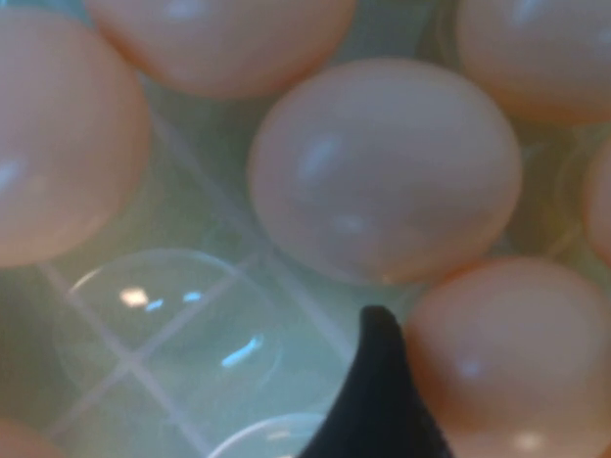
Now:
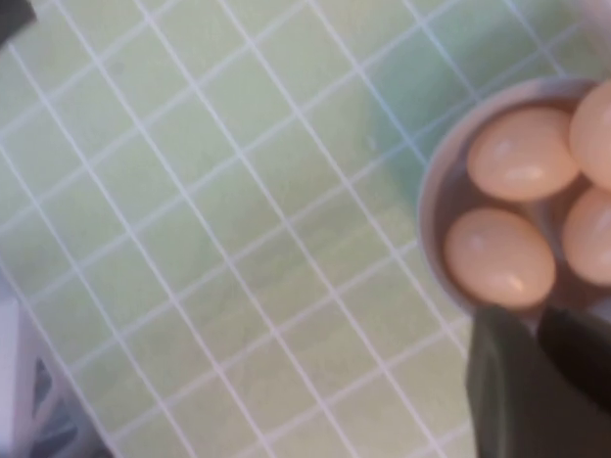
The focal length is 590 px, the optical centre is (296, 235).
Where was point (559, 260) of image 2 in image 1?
out of view
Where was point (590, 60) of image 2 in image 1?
out of view
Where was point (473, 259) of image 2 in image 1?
out of view
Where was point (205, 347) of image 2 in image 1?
out of view
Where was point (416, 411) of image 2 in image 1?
out of view
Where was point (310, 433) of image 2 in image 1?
out of view
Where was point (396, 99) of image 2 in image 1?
out of view
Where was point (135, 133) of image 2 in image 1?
out of view
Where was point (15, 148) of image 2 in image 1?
out of view
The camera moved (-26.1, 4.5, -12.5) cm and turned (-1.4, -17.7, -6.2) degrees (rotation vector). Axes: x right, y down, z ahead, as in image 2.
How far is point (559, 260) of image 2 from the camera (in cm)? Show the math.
In image 1: out of view, so can't triangulate
Depth by eye: about 29.0 cm
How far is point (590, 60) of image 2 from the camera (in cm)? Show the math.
In image 1: out of view, so can't triangulate
Depth by eye: about 29.8 cm
